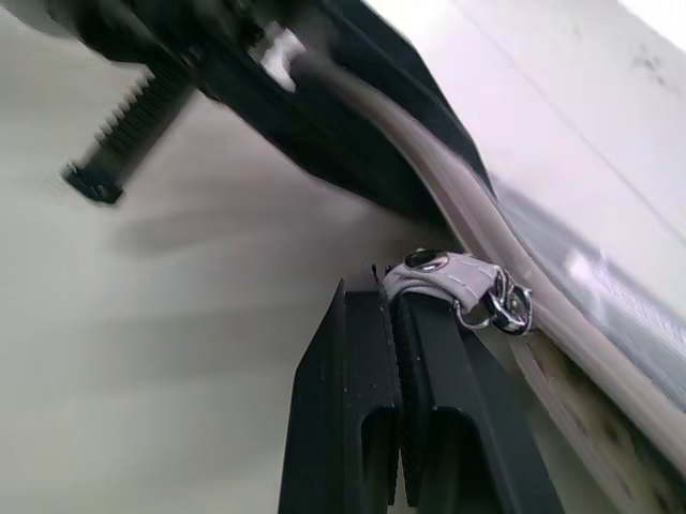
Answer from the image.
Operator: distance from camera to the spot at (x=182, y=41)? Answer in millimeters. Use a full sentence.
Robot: The spot at (x=182, y=41) appears at a camera distance of 103 millimeters.
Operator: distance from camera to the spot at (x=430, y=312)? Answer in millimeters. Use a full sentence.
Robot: The spot at (x=430, y=312) appears at a camera distance of 71 millimeters.
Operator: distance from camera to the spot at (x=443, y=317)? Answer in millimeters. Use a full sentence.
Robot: The spot at (x=443, y=317) appears at a camera distance of 70 millimeters.
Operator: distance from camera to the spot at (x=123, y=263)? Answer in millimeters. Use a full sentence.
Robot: The spot at (x=123, y=263) appears at a camera distance of 118 millimeters.
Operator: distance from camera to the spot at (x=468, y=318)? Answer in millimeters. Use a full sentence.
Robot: The spot at (x=468, y=318) appears at a camera distance of 75 millimeters.
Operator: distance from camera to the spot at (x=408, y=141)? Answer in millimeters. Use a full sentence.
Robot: The spot at (x=408, y=141) appears at a camera distance of 101 millimeters.
